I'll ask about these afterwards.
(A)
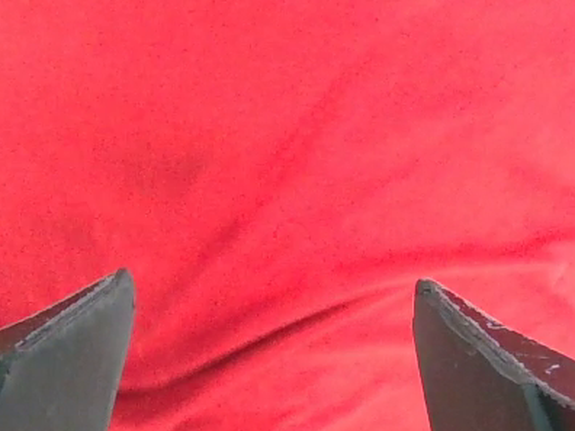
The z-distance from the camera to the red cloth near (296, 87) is 27.5 centimeters.
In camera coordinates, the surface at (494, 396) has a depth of 8.8 centimeters.
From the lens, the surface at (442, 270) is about 36.2 centimeters away.
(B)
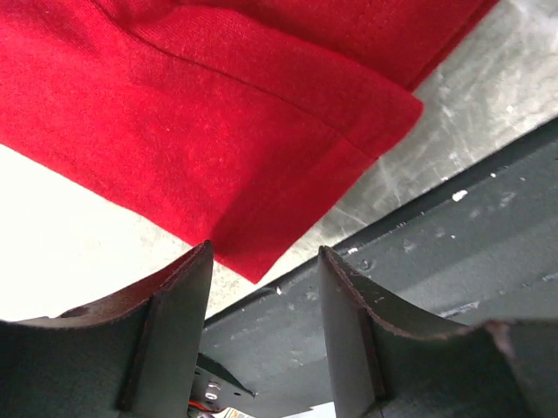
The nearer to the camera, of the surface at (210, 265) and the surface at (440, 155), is the surface at (440, 155).
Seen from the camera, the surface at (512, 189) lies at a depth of 12.7 centimeters.
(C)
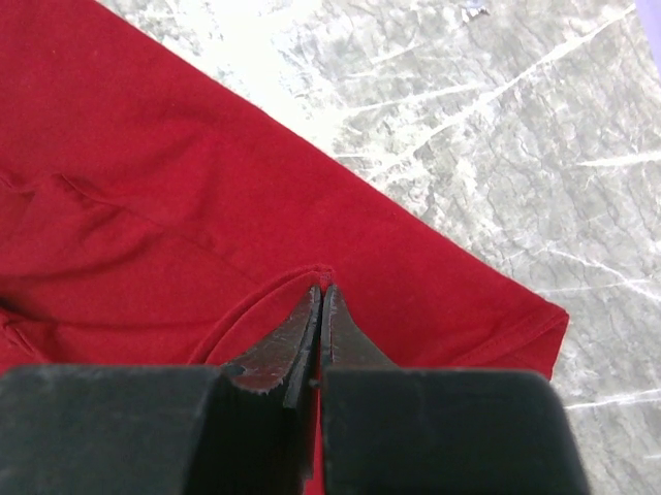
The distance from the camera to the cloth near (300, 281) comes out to 22.9 centimeters.
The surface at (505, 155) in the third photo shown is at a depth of 23.4 centimeters.
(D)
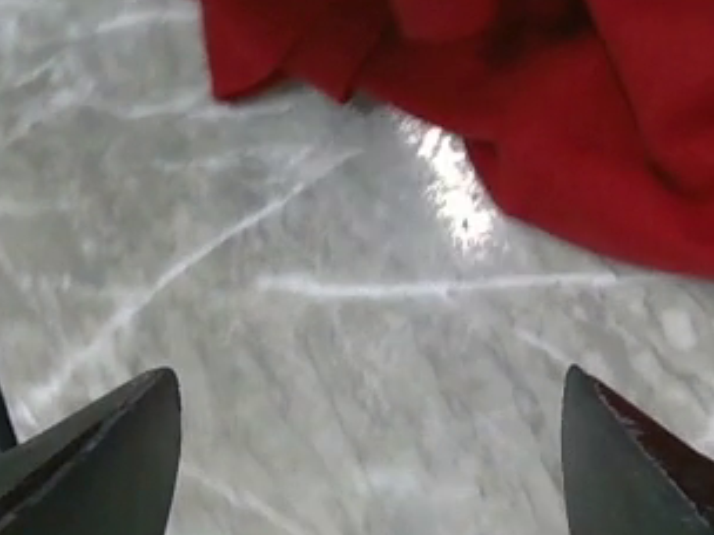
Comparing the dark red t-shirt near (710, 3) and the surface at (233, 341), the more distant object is the surface at (233, 341).
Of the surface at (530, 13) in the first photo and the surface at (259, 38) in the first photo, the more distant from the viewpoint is the surface at (530, 13) in the first photo.
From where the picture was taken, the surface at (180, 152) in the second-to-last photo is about 22.0 centimeters away.
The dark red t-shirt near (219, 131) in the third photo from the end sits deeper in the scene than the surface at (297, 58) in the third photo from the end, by 2.1 centimeters.
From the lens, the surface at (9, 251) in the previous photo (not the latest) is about 21.2 centimeters away.
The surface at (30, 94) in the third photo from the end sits 12.8 centimeters from the camera.
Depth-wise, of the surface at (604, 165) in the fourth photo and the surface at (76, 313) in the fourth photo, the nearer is the surface at (604, 165) in the fourth photo.
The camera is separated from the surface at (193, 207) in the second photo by 15.1 centimeters.
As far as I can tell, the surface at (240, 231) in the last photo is 26.5 centimeters from the camera.
